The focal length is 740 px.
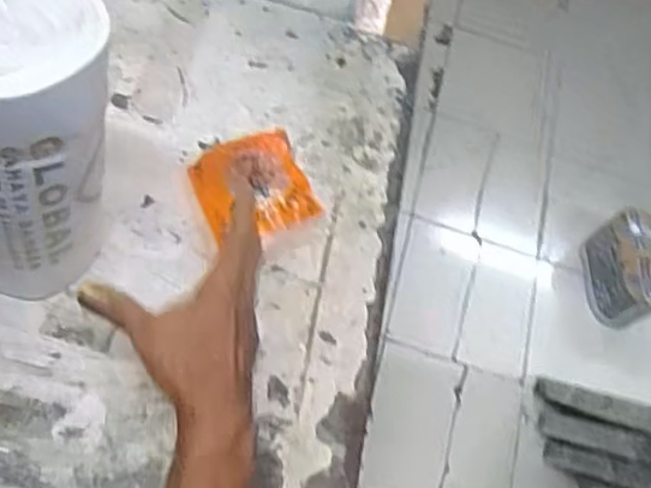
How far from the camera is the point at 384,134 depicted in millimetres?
791

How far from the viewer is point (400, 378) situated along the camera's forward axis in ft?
5.136

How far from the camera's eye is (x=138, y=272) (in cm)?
66.8

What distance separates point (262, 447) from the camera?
627 mm

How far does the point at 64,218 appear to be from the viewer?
53.7cm

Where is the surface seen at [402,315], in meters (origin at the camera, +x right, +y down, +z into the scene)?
(0.160, 0.148, 1.608)

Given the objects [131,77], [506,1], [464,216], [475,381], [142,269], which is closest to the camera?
[142,269]

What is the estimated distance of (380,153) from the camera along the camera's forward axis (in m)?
0.781

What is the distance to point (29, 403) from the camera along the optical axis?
0.592 metres

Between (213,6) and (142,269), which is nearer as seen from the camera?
(142,269)

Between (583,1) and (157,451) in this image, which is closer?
(157,451)

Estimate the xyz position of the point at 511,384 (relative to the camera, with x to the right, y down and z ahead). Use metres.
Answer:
(0.373, 0.281, 1.584)

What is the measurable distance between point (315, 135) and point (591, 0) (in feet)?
5.461

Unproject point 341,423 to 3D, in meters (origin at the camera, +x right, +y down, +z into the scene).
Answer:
(0.012, 0.151, 0.648)

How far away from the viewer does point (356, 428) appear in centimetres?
64.9

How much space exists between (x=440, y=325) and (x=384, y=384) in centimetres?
17.4

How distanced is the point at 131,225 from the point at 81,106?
0.835 feet

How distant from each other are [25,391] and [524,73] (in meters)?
1.722

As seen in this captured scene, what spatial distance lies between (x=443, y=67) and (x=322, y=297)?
1.378 m

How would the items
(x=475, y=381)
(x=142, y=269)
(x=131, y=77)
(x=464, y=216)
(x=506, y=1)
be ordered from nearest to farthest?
(x=142, y=269) < (x=131, y=77) < (x=475, y=381) < (x=464, y=216) < (x=506, y=1)

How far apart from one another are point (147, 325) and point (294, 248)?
242 millimetres

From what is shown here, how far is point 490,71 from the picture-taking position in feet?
6.570

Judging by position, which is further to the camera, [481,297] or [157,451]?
[481,297]
